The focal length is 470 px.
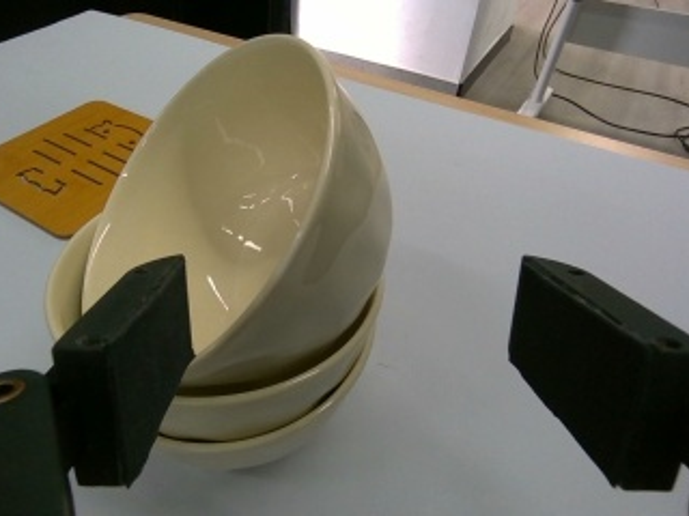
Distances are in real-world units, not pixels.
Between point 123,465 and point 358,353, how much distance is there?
0.108m

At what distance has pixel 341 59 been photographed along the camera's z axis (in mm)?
2033

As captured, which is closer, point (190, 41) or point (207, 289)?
point (207, 289)

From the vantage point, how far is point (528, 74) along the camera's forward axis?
213.4 centimetres

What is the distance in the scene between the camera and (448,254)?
0.312 meters

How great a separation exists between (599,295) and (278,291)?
6.5 cm

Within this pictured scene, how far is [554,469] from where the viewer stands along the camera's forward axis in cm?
21.9

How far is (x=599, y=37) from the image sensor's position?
5.560ft

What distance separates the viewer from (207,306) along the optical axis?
18.7 cm

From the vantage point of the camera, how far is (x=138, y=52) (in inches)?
19.96

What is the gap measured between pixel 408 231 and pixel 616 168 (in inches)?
7.86

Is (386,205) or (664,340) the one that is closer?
(664,340)

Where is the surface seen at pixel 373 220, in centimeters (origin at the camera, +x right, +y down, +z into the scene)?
(0.8, -1.1, 13.4)

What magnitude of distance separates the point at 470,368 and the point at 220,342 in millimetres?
181

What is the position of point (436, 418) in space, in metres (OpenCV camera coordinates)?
(0.044, 0.078, 0.231)

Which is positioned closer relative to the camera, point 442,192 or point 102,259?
point 102,259

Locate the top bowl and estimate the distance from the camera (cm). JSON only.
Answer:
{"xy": [265, 194], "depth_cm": 19.5}

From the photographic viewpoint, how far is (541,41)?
241.4 centimetres
